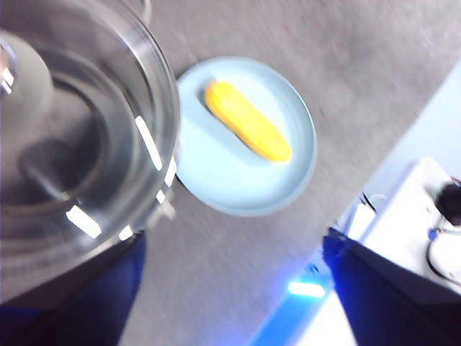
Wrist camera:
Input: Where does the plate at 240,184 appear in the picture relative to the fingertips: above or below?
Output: Above
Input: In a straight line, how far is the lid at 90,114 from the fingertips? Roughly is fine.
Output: ~11in
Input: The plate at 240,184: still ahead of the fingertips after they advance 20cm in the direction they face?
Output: Yep
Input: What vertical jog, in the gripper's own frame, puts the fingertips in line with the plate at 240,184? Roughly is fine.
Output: Down: 3in
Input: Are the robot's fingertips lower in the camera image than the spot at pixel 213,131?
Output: Yep
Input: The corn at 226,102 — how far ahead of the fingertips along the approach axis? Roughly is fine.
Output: ~11in
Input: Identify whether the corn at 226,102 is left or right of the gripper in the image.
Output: Left
